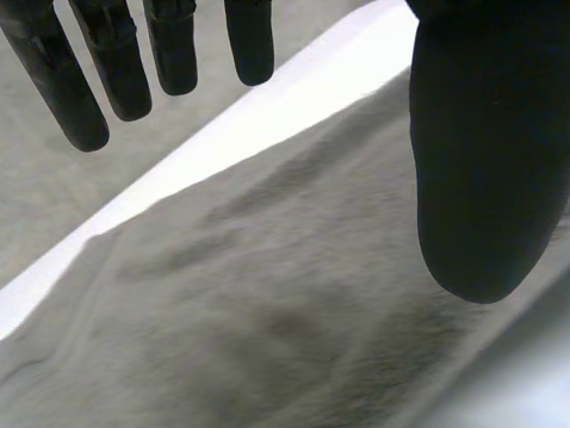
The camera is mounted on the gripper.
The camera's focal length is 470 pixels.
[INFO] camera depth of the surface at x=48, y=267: 22.8 inches.
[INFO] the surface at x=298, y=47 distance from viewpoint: 34.6 inches.
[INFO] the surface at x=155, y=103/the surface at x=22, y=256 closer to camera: The surface at x=22, y=256.
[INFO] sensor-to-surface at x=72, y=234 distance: 25.4 inches.
